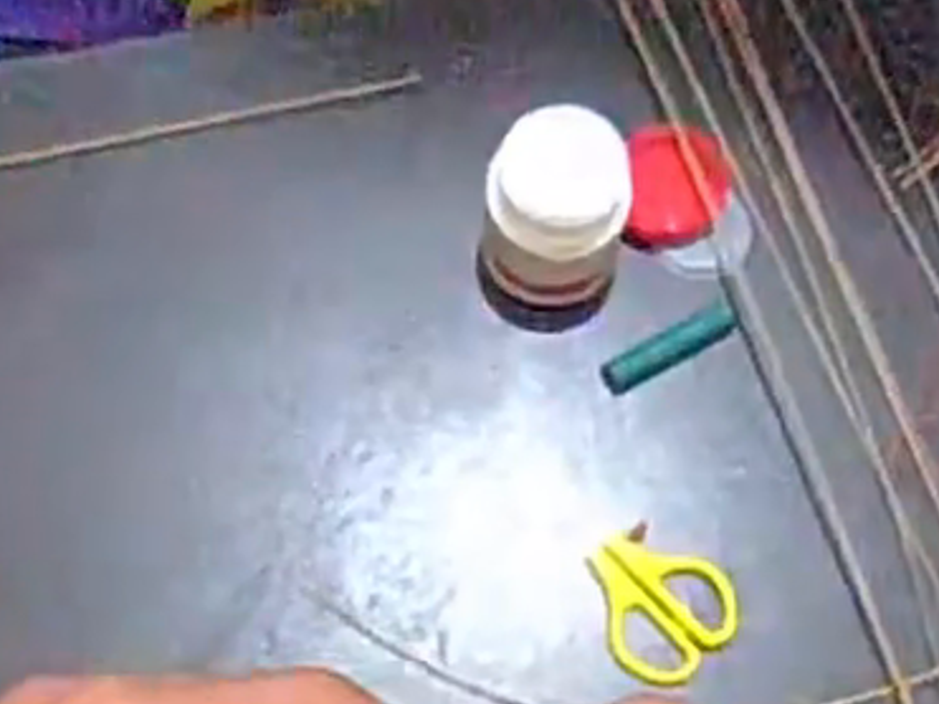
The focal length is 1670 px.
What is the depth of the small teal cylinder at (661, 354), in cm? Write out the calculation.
Edge pixels: (603, 383), (735, 312)
Actual span ≈ 6.4 cm
Span in pixels = √((735 - 603)² + (383 - 312)²) = 150 px
Distance from the camera = focal length × actual span / span in pixels = 1670 × 6.4 / 150 = 71.3 cm
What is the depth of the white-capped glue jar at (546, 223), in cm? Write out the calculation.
Edge pixels: (555, 103), (555, 317)
Actual span ≈ 8.9 cm
Span in pixels = 317 - 103 = 214 px
Distance from the camera = focal length × actual span / span in pixels = 1670 × 8.9 / 214 = 69.5 cm
